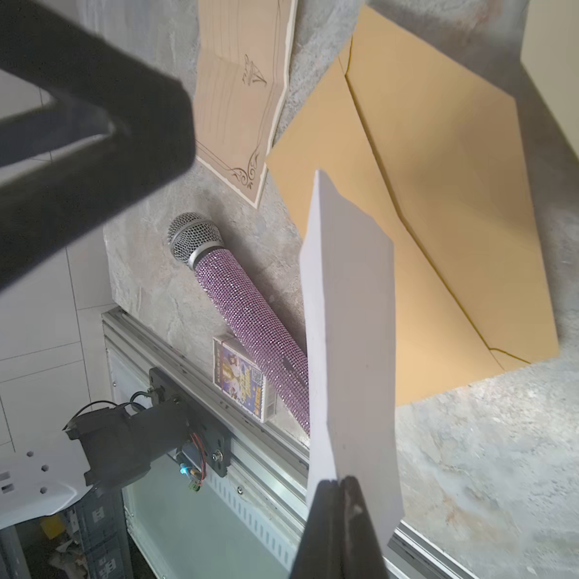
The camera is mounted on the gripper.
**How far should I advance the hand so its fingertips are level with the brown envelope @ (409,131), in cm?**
16.6

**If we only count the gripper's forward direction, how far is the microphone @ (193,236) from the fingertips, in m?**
0.243

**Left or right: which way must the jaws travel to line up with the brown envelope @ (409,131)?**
right

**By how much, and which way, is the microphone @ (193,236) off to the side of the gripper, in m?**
left 0.138

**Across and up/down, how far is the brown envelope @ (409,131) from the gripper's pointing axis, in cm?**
right 4.5, then up 8.9

